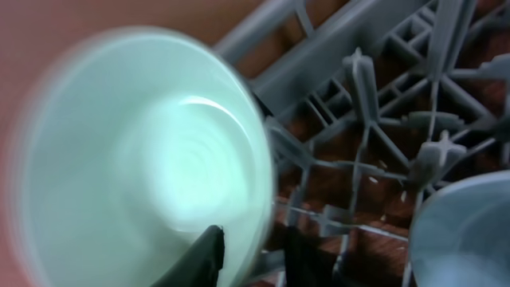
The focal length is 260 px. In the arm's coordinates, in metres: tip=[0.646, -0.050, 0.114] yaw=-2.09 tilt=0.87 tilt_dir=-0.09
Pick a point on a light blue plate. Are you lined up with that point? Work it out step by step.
Light blue plate: at (466, 231)
Spot straight below the gripper: (320, 236)
Offset right in the image ≈ 0.070 m
Offset up in the image ≈ 0.002 m
Image right, in the arm's axes = (cos(yaw), sin(yaw)) = (cos(-2.09), sin(-2.09)) = (-0.496, -0.868)
Image up, in the arm's axes = (-sin(yaw), cos(yaw)) = (0.868, -0.496)
Move = offset right · image right + offset up · image up = 0.070 · (-0.496, -0.868) + 0.002 · (0.868, -0.496) = (-0.033, -0.062) m
Goal = tip + move = (0.646, -0.050) + (-0.033, -0.062) = (0.613, -0.112) m
Length of the move = √((-0.033)² + (-0.062)²) = 0.070 m
Lined up (within 0.02 m)? 0.070 ≥ 0.02, so no
